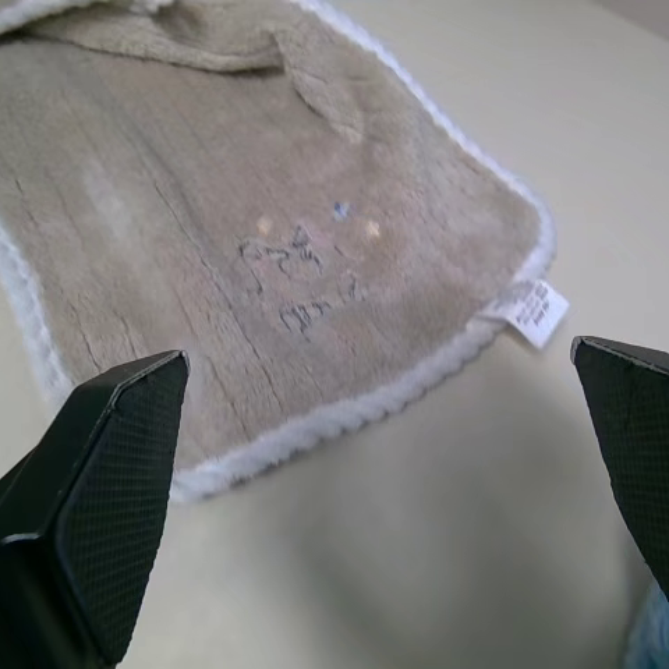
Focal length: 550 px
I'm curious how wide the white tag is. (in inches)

Around 0.8 inches across.

